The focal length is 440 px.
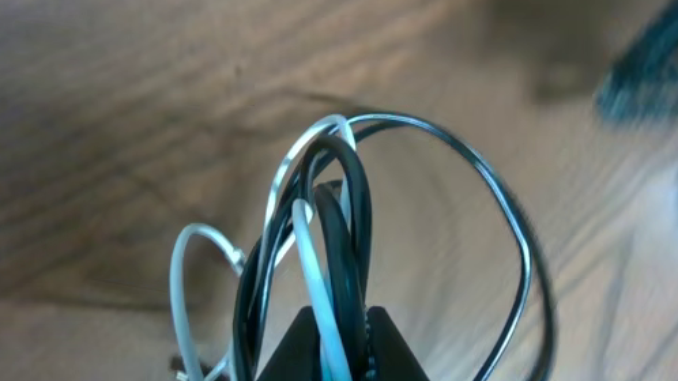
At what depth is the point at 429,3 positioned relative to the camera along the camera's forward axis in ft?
0.943

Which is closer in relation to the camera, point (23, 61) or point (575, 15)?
point (23, 61)

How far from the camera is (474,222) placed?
0.257m

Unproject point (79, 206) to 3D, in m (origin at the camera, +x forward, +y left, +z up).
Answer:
(0.204, 0.119, -0.007)

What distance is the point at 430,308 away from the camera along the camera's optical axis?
0.778 feet

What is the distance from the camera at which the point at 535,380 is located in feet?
0.797

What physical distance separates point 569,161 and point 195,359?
0.251m

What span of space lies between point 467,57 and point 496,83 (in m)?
0.025

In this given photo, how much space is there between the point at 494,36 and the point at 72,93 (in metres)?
0.257

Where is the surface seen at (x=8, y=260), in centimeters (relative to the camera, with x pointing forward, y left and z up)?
(19.2, 14.2, -3.0)

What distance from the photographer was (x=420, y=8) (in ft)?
0.933

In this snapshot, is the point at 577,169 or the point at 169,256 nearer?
the point at 169,256

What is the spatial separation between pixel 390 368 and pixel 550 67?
296 mm

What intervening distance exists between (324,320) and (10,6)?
0.240m

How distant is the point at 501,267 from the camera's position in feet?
0.835

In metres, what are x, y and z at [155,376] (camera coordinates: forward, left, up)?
(0.196, 0.080, -0.081)

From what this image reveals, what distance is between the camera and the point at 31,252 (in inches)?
7.66

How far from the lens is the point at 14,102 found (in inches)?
8.15

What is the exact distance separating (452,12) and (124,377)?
0.279 metres

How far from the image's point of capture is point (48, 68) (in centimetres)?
21.5

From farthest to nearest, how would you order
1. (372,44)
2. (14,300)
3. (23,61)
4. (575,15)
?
(575,15), (372,44), (23,61), (14,300)

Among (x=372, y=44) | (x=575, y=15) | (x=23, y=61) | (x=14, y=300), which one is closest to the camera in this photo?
(x=14, y=300)
